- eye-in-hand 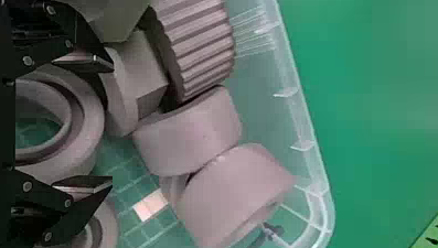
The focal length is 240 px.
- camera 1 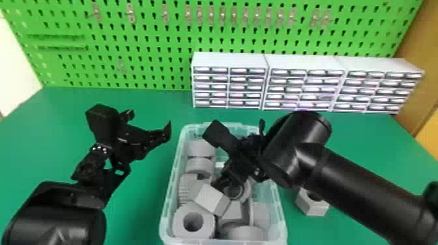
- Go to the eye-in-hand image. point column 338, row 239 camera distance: 18.4 inches
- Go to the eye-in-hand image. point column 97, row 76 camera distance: 7.0 inches
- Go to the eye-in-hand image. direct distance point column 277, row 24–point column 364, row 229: 20.7 inches
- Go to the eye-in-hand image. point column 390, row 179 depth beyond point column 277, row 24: 14.4 inches
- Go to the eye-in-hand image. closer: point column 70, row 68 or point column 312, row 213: point column 70, row 68
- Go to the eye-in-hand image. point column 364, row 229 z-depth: 19.8 inches
